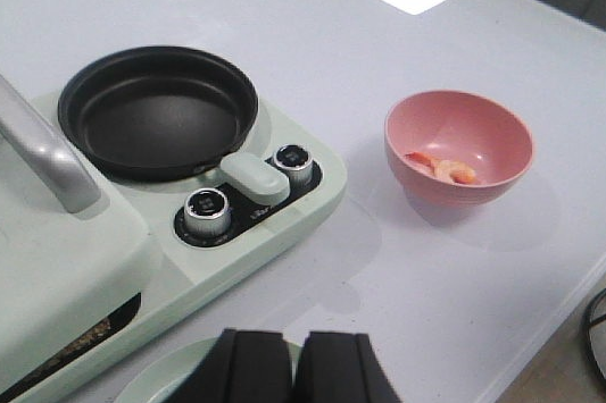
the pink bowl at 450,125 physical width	13.6 cm
